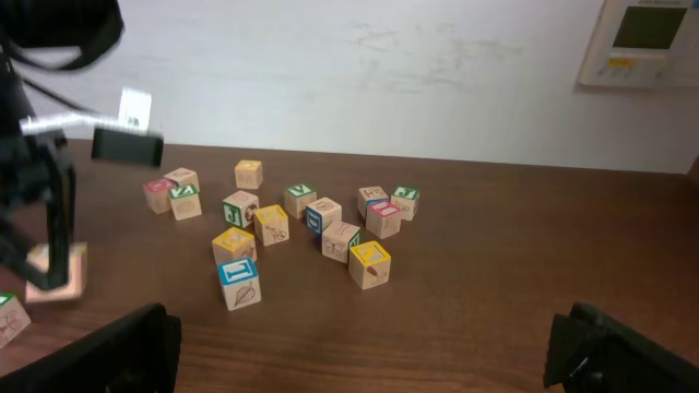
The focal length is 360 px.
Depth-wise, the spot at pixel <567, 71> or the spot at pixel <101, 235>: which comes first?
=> spot at pixel <101, 235>
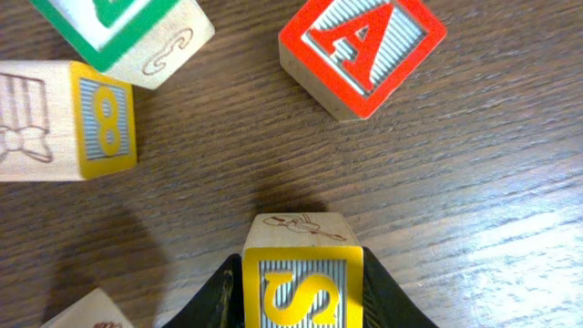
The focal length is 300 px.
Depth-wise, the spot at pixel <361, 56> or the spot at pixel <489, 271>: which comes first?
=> spot at pixel <361, 56>
